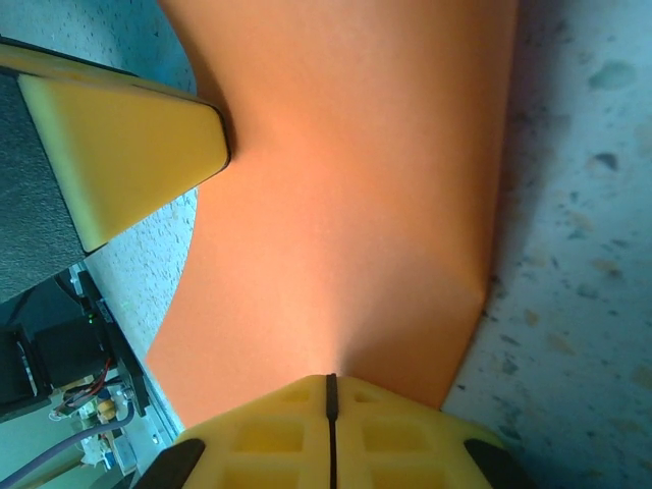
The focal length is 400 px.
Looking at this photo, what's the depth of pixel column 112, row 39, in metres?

0.156 metres

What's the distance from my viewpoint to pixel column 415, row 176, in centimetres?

6.1 centimetres

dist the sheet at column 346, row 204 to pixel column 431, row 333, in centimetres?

2.8 centimetres

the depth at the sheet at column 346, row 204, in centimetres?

7.5 centimetres

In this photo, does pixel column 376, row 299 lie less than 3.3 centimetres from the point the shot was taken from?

no

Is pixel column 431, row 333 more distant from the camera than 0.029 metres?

yes

